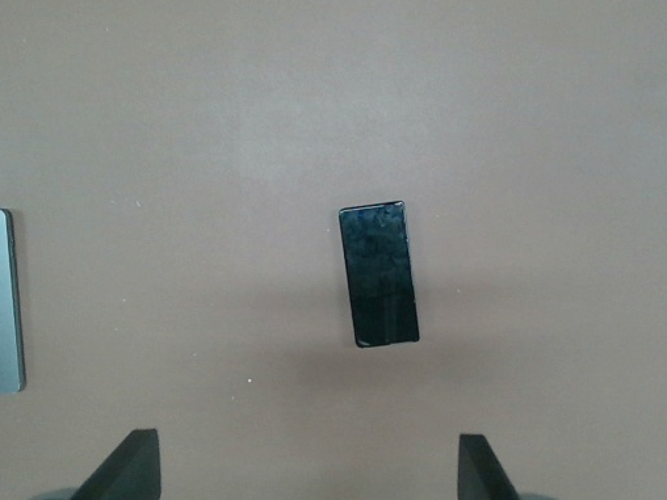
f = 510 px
Question: camera to the phone at (380, 274) distance pls
Options: 29 cm | 56 cm
Answer: 56 cm

Question: How far off is pixel (212, 458) from whoever took this picture?
Options: 59 cm | 118 cm
Answer: 59 cm

Question: Please report the distance between the lens and pixel (370, 188).
Options: 111 cm | 55 cm | 78 cm | 39 cm
Answer: 55 cm

